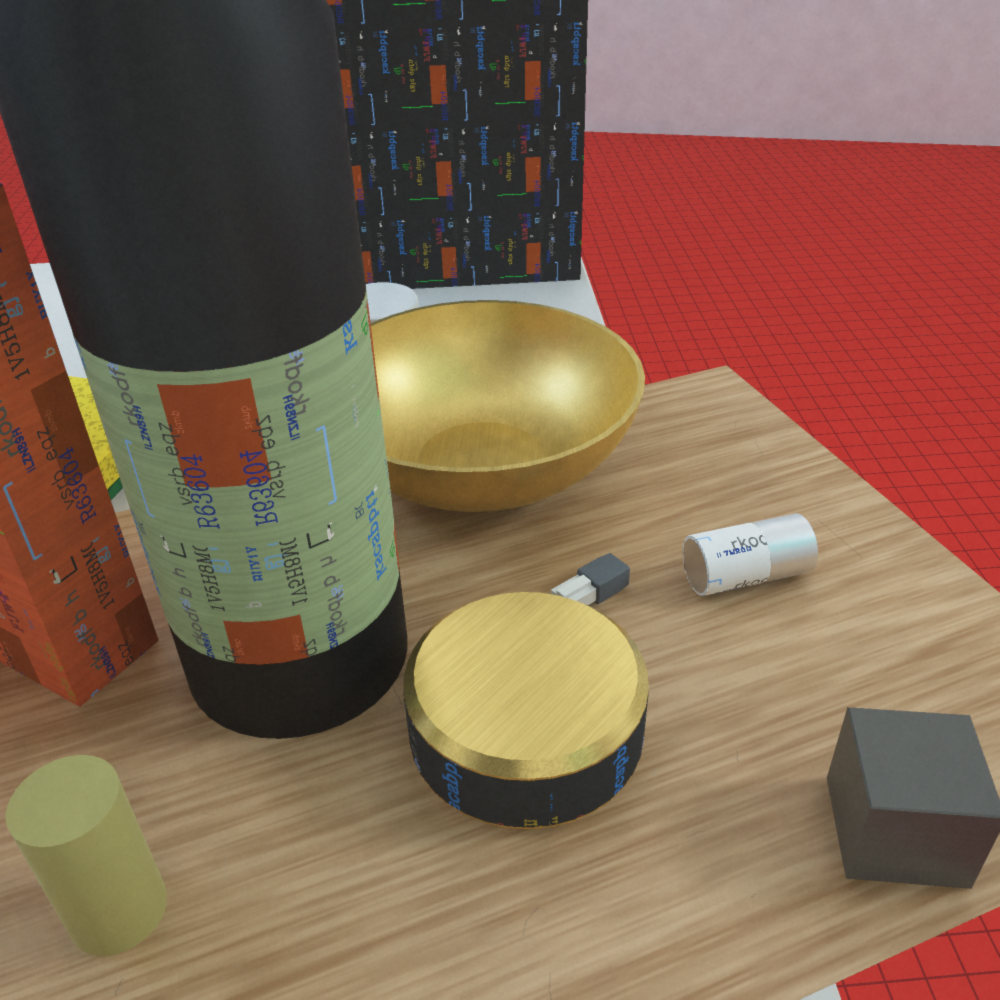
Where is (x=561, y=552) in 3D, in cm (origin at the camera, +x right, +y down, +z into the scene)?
(2.8, 2.4, 43.5)

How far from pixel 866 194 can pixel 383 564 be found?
2.791 meters

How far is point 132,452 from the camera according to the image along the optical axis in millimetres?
287

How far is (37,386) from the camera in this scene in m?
0.312

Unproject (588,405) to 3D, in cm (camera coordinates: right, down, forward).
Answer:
(4.5, -4.9, 49.7)

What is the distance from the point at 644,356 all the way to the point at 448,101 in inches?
59.39

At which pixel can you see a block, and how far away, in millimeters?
(912, 798), 285 millimeters

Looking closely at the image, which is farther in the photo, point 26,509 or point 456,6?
point 456,6

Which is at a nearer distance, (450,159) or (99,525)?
(99,525)

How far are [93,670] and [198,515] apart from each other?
117mm

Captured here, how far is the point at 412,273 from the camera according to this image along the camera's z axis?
0.648 m

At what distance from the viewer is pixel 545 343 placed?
1.703 feet

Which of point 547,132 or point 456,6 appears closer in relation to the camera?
point 456,6

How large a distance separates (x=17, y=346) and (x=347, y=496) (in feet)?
0.367

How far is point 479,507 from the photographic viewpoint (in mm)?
425

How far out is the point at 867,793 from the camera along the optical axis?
287 millimetres

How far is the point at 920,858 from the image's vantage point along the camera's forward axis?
296 millimetres

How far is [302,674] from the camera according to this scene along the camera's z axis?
1.109 ft

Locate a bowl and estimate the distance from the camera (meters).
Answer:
(499, 401), 0.523 meters
